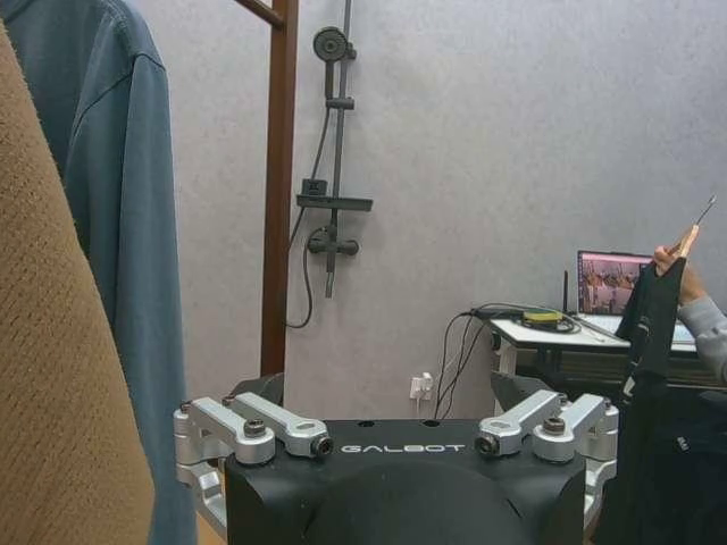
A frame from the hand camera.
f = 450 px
Prompt: Depth reading at the surface at column 476, row 60?
Response: ~1.70m

Prompt: Give the 3D distance separating the surface at column 223, row 248 and the surface at column 234, row 76.
Response: ~0.66m

Prompt: Calculate the distance from the surface at column 410, row 387 to the surface at column 476, row 60.
Response: ~1.32m

Prompt: i need the depth for the surface at column 646, row 182
Response: ~1.77m

Prompt: I want to know how far the surface at column 223, row 248 is from the camera.
Response: ~1.76m

Prompt: Tell me the distance from the camera to the surface at column 410, row 387.
Response: ~1.85m

Prompt: If I drew a straight line from the surface at column 322, row 201 to the surface at column 300, row 283, how long would it be?
Response: ~0.35m

